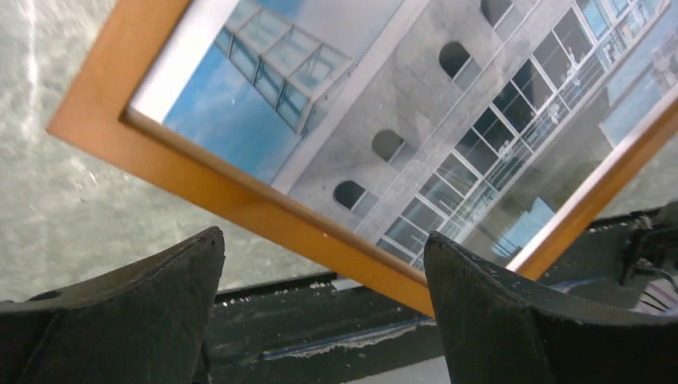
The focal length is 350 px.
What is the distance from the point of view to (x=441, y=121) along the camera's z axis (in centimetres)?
20.8

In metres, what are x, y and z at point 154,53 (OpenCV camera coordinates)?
(-0.077, -0.059, 0.143)

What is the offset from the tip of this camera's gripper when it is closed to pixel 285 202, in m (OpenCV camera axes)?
(-0.024, -0.013, 0.044)

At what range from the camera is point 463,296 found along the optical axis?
10.2cm

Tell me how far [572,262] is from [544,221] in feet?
0.313

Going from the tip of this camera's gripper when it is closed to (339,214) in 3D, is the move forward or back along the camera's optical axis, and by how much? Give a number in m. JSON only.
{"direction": "forward", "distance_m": 0.063}

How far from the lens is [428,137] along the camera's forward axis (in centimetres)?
21.0

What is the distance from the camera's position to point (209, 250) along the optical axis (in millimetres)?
130

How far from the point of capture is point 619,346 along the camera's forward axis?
1.89 inches

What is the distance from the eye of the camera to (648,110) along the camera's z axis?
257 mm

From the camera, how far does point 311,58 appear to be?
0.172 metres

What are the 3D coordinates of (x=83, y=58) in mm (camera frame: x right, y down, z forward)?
(-124, -67, 167)

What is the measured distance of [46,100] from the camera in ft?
0.558

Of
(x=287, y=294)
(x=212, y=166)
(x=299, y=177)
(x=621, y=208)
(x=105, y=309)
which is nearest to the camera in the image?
(x=105, y=309)

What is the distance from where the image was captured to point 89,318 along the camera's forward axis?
0.068 meters

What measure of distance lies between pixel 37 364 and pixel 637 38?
1.075 ft

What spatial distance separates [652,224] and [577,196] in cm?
13.8

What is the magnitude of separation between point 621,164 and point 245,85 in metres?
0.289

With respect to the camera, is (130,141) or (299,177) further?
(299,177)

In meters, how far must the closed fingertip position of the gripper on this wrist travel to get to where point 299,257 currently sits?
0.106

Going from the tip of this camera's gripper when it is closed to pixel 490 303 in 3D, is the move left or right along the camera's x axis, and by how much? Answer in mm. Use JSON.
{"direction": "right", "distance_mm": 43}

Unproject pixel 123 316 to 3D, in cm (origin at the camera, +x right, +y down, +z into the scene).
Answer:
(-4.9, 2.8, 7.8)

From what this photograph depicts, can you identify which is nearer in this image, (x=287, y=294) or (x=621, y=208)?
(x=287, y=294)

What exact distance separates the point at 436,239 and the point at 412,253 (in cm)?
11.9

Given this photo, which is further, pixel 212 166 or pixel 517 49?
pixel 517 49

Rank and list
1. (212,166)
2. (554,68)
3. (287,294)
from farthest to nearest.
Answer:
(287,294) → (554,68) → (212,166)

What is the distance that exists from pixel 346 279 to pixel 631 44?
25.3 centimetres
